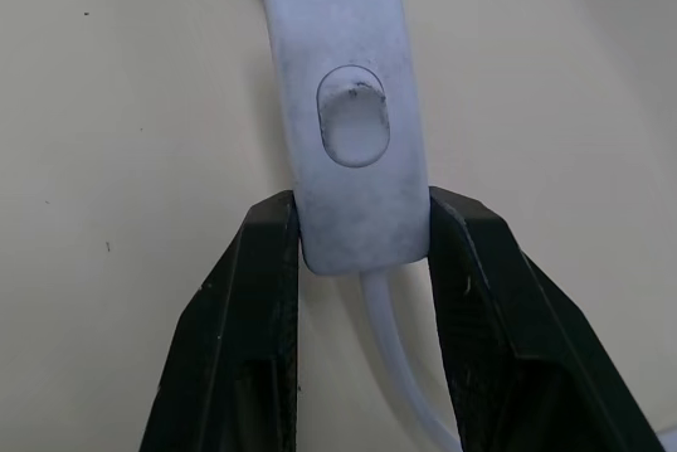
Q: How wide is the switch @ (344, 115), for grasping purposes? Reply in plain English.
A: For the switch @ (344, 115), the width is 1.1 cm.
Q: What's the real length of the switch @ (344, 115), longest dimension? Reply in plain English.
A: The span of the switch @ (344, 115) along its longest direction is 1.7 cm.
